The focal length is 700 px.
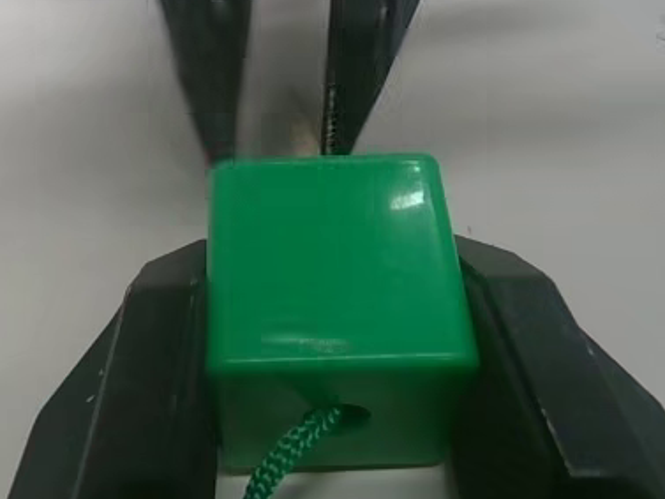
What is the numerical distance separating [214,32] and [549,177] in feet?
0.197

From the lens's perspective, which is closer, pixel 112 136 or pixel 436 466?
pixel 436 466

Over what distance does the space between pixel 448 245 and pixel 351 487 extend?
0.110ft

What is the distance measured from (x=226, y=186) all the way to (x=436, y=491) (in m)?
0.046

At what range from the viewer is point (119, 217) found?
0.112 meters

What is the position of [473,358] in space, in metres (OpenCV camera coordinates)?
(0.014, 0.011, 0.072)

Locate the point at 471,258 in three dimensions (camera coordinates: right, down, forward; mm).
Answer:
(16, 1, 85)

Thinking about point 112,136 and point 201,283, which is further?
point 112,136

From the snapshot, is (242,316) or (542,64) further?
(542,64)

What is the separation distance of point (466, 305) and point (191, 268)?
31mm

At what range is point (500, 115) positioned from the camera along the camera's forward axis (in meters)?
0.127

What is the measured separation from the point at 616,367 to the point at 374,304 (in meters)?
0.024

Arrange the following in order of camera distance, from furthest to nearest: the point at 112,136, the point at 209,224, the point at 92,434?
the point at 112,136
the point at 209,224
the point at 92,434

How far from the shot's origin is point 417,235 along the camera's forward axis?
8.0 cm

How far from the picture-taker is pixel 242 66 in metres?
0.105

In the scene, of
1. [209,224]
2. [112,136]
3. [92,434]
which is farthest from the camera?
[112,136]

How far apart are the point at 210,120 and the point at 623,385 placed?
2.65 inches

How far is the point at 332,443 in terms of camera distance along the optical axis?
0.083 meters

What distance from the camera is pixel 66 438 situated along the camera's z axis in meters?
0.063

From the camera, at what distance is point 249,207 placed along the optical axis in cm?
8.2

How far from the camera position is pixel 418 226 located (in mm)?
81

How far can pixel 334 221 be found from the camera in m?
0.081

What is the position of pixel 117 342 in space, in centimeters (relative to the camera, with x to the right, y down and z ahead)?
(-2.1, 0.9, 6.8)
